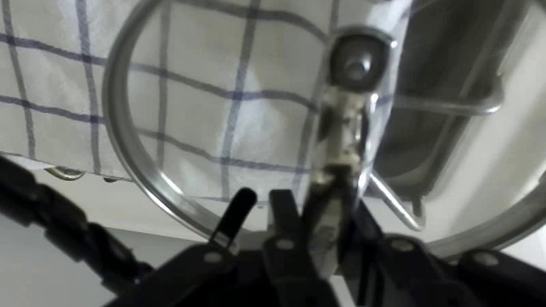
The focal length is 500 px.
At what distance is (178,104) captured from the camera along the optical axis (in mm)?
240

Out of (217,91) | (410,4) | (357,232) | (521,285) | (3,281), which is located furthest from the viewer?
(3,281)

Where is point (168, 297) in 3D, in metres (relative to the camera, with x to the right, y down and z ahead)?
(-0.022, 0.030, 0.101)

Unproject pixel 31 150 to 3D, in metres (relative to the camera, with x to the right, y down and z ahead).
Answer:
(-0.137, -0.002, 0.274)

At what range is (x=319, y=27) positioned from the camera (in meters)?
0.202

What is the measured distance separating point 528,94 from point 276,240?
0.192 meters

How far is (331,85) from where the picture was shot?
0.143 meters

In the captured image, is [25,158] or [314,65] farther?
[25,158]

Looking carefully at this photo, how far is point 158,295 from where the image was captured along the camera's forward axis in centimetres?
10.2

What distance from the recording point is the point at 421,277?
11.0 centimetres

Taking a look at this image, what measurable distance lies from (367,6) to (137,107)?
0.399 ft

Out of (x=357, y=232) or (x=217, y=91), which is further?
(x=217, y=91)

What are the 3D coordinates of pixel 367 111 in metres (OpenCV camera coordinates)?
(0.026, -0.012, 0.144)

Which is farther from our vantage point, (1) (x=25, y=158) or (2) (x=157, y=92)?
(1) (x=25, y=158)

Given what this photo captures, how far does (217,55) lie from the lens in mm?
219

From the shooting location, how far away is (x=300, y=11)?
20.1cm

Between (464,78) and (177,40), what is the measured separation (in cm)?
14.1

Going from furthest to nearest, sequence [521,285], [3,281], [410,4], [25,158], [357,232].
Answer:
[3,281] → [25,158] → [410,4] → [357,232] → [521,285]

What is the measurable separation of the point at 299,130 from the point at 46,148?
0.142 meters

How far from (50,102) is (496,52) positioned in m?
0.218

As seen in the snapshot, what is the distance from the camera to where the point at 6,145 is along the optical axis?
27.3cm

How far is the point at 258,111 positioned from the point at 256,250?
0.375ft

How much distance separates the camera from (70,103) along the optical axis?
24.8 cm
